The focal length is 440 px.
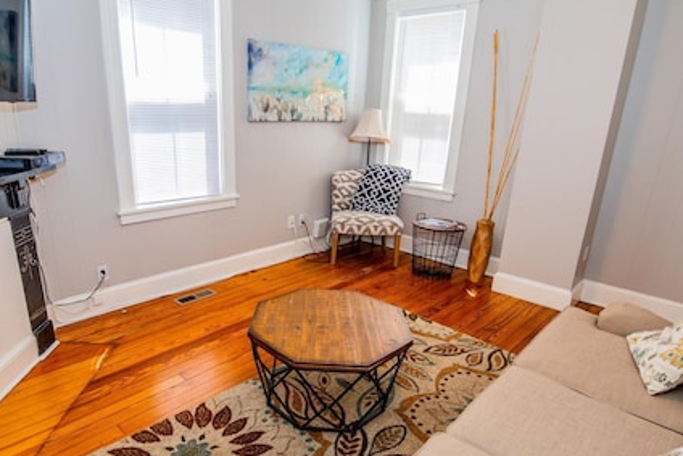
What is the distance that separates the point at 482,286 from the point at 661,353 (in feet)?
6.95

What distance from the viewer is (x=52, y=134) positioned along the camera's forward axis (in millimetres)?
2516

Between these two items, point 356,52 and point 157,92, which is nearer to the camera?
point 157,92

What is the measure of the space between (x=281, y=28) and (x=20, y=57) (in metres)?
2.13

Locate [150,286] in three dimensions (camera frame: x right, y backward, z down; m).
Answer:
(-1.48, -3.19, 0.45)

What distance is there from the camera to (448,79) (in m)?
4.24

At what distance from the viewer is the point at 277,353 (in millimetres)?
1850

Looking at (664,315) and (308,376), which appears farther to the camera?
(664,315)

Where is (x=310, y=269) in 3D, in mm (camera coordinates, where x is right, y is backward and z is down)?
(-318, -4079, 403)

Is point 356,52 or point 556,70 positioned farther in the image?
point 356,52

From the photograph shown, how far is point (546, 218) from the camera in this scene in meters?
3.52

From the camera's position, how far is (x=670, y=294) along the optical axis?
3423 millimetres

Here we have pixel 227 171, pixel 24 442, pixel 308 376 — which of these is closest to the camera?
pixel 24 442

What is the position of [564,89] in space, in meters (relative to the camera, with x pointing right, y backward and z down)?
(1.53, -3.33, -0.95)

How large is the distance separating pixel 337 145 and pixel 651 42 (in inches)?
98.1

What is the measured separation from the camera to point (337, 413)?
2.10 meters

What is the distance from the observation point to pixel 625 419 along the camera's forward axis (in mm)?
1570

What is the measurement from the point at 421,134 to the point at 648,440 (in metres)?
3.42

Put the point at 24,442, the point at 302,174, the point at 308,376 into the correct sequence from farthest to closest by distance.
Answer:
the point at 302,174 → the point at 308,376 → the point at 24,442

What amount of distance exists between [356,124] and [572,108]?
6.56 feet

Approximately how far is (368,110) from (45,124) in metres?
2.84

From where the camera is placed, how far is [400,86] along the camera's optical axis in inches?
179

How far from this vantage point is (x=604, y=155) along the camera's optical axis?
3307 millimetres
